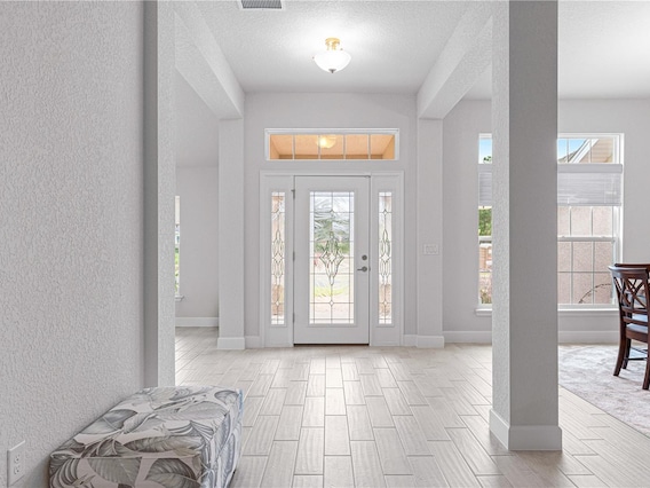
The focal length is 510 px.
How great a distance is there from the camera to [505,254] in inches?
113

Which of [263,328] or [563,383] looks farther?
[263,328]

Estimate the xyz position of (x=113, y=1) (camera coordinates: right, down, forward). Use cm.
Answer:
(-98, -113, 236)

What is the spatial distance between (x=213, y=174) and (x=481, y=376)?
4816 millimetres

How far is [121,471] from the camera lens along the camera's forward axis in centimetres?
174

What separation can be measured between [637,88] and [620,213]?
1425mm

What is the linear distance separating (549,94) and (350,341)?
3.70 metres

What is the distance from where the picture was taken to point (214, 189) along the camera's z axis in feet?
24.6

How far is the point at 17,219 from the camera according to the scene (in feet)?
5.42

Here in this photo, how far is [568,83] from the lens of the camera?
5.43 metres

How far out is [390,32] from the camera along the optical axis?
412cm

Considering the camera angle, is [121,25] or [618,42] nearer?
[121,25]

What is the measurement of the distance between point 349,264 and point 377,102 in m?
1.87

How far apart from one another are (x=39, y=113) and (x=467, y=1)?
2.99 metres

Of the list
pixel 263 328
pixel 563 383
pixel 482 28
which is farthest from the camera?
pixel 263 328

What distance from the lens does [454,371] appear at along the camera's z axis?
15.1ft

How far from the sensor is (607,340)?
600 centimetres

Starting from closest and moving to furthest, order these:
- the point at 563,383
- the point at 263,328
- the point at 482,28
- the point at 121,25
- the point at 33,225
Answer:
the point at 33,225
the point at 121,25
the point at 482,28
the point at 563,383
the point at 263,328

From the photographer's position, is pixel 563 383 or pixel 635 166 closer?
pixel 563 383

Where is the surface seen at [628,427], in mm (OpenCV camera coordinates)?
(1864, 1127, 3109)

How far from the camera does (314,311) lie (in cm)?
581

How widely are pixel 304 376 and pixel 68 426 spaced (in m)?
2.66

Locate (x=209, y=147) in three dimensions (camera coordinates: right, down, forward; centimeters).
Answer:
(-156, -131, 688)
